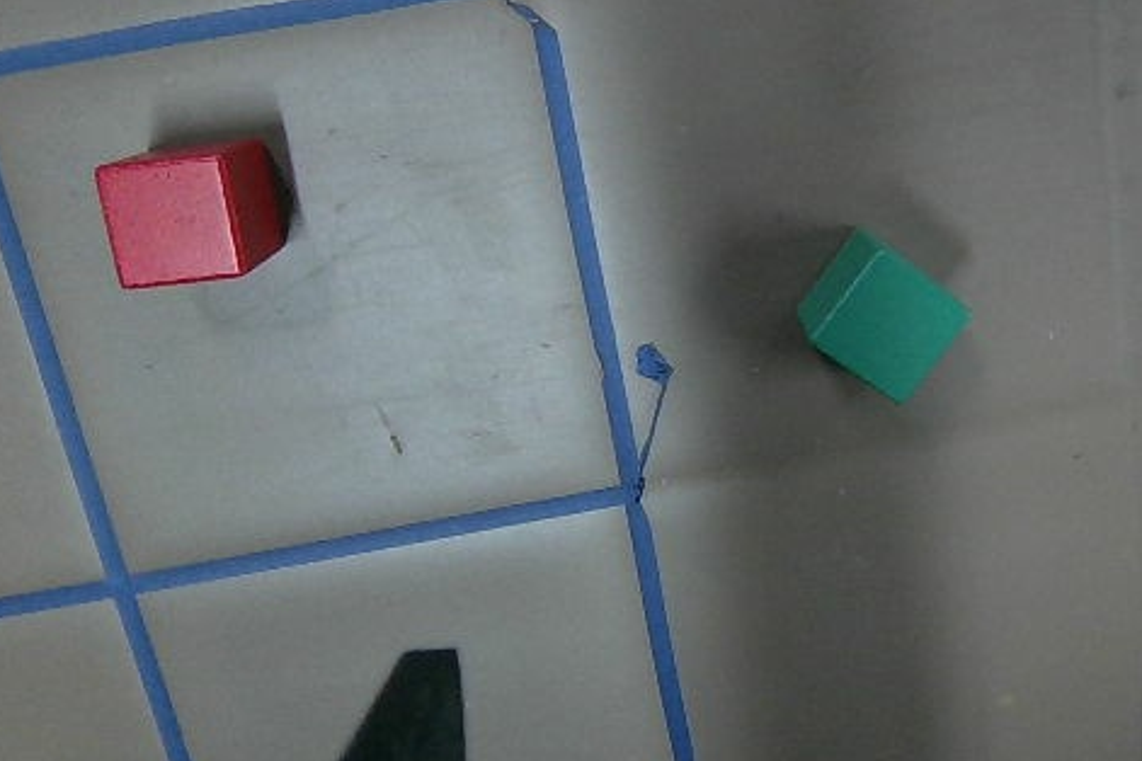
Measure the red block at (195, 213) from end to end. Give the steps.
Real span ≈ 6.7 cm
Opposite edges: (107, 226), (280, 202)
Span in pixels = √((280 − 107)² + (226 − 202)²) = 175 px
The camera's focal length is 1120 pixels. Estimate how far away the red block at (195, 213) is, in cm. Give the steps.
Distance = focal length × real span / span in pixels = 1120 × 6.7 / 175 = 42.9 cm
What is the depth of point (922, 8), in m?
0.480
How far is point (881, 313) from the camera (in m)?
0.458
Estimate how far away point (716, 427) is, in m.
0.518
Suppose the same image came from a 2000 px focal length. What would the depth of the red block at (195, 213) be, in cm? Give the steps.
Distance = focal length × real span / span in pixels = 2000 × 6.7 / 175 = 76.6 cm
